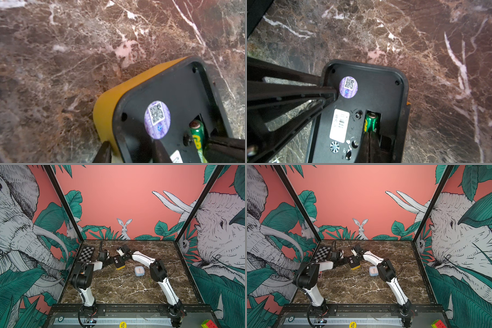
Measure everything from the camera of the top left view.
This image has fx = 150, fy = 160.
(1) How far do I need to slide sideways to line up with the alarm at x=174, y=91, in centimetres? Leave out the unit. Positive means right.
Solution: +3.4
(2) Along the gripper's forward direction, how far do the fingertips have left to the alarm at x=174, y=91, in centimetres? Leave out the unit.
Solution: 3.0
